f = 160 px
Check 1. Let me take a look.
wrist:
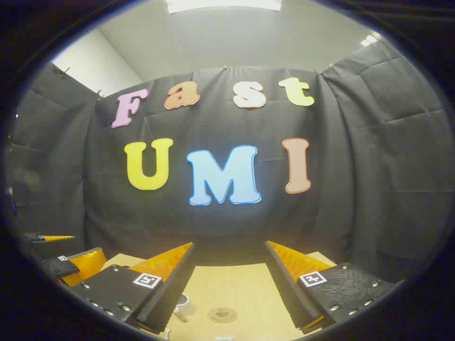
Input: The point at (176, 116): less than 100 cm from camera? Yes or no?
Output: Yes.
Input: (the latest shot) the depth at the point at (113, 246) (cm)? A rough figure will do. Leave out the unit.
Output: 68
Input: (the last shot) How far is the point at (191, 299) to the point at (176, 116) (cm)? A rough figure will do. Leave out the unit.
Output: 101
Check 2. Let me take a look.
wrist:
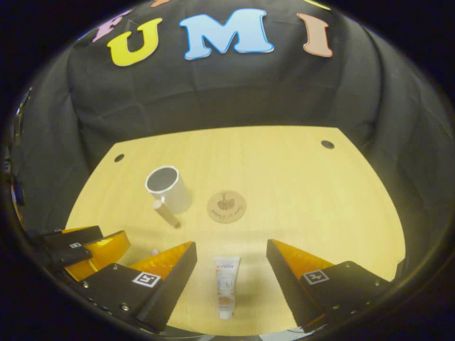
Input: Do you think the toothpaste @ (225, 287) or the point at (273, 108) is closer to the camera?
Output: toothpaste @ (225, 287)
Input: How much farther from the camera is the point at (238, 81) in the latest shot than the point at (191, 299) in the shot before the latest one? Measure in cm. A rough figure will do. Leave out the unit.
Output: 19
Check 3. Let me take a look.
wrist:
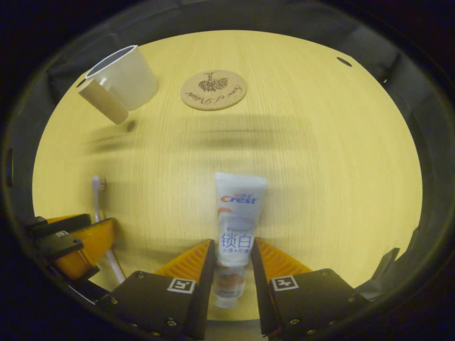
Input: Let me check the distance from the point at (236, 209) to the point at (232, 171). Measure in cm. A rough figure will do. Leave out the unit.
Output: 6
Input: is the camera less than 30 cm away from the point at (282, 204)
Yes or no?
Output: Yes.
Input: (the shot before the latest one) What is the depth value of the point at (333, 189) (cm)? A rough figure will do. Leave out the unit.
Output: 34
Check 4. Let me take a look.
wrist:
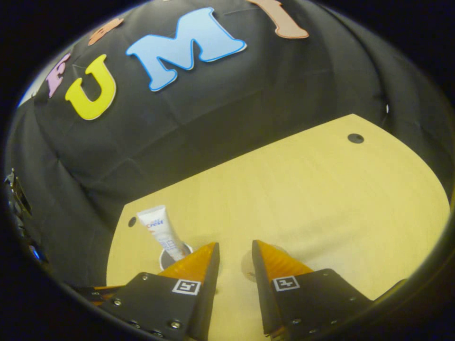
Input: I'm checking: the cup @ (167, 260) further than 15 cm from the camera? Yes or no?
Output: Yes.
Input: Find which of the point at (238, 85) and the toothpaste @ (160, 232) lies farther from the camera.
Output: point at (238, 85)
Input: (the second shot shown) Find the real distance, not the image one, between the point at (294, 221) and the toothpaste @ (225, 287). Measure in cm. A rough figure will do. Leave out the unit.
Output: 20
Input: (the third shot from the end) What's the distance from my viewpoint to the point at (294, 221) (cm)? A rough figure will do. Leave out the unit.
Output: 29
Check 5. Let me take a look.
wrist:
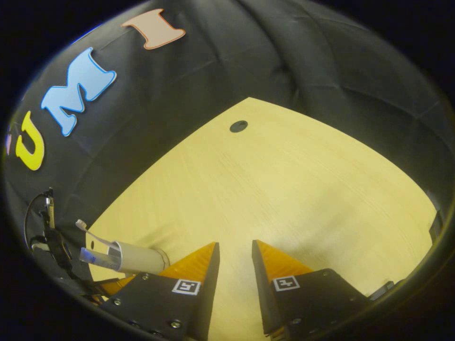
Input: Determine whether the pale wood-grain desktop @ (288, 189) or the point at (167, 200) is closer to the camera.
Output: pale wood-grain desktop @ (288, 189)
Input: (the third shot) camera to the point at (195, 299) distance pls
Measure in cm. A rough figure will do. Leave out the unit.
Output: 5
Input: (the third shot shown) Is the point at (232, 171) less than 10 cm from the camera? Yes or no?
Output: No.
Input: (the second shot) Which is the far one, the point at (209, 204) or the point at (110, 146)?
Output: point at (110, 146)
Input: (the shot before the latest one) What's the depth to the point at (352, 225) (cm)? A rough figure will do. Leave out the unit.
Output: 20
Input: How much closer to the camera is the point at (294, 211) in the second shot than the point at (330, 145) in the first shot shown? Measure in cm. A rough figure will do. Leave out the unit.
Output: 41
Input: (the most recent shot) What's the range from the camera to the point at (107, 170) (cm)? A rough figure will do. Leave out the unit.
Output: 52
